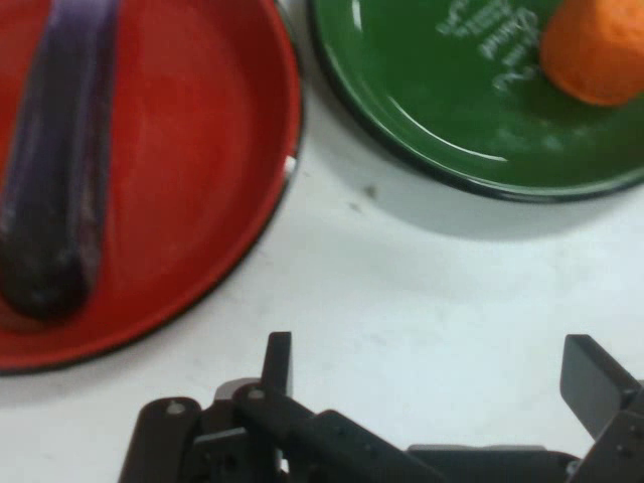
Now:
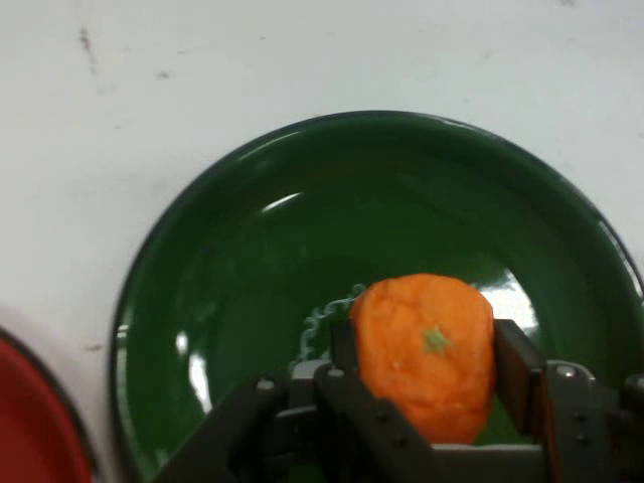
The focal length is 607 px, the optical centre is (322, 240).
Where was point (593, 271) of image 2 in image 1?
out of view
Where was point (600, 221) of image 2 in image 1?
out of view
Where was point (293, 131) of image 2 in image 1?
out of view
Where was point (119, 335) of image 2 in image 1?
out of view
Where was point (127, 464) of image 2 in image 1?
[317, 48]
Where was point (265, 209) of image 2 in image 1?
out of view
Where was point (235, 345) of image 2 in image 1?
[392, 0]
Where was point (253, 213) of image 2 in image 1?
out of view
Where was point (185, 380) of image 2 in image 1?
[351, 14]
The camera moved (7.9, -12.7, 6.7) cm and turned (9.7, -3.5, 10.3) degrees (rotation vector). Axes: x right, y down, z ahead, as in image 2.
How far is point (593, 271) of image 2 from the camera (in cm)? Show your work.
In image 1: out of view, so can't triangulate
Estimated depth ~ 26.3 cm
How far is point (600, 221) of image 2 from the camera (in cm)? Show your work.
In image 1: out of view, so can't triangulate
Estimated depth ~ 26.2 cm
